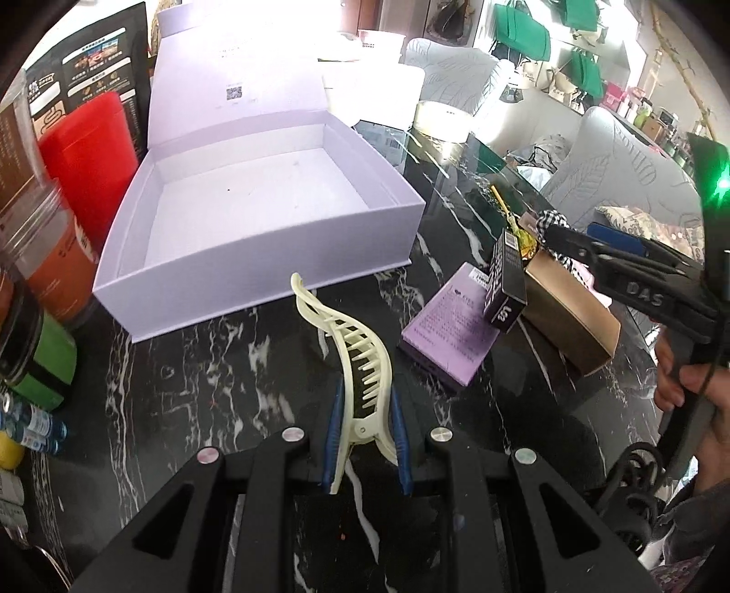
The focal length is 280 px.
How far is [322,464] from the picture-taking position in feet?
0.23

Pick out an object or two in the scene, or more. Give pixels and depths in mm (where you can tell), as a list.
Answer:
- gold box [570,315]: 163 mm
- open lavender box [256,256]: 150 mm
- purple booklet [452,333]: 167 mm
- small black box [504,283]: 149 mm
- red box [91,164]

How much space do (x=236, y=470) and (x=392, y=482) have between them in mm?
94

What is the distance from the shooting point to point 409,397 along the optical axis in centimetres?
9.9

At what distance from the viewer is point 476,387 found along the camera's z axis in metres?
0.17

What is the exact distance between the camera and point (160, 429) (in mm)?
124

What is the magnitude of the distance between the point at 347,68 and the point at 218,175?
23.3 centimetres

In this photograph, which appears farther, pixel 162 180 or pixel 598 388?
pixel 162 180

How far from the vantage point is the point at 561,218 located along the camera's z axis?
180 mm

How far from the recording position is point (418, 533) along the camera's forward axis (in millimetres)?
112

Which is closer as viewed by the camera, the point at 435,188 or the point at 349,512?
the point at 349,512

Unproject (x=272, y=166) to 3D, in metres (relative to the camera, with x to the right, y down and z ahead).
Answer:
(-0.105, -0.163, 0.280)

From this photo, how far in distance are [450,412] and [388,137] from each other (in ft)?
1.29

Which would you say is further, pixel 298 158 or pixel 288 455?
pixel 298 158

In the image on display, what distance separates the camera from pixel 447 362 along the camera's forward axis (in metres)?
0.15

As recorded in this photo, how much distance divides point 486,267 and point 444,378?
0.12m

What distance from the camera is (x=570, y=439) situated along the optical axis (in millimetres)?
145

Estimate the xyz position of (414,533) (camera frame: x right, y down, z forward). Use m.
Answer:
(0.027, 0.120, 0.112)
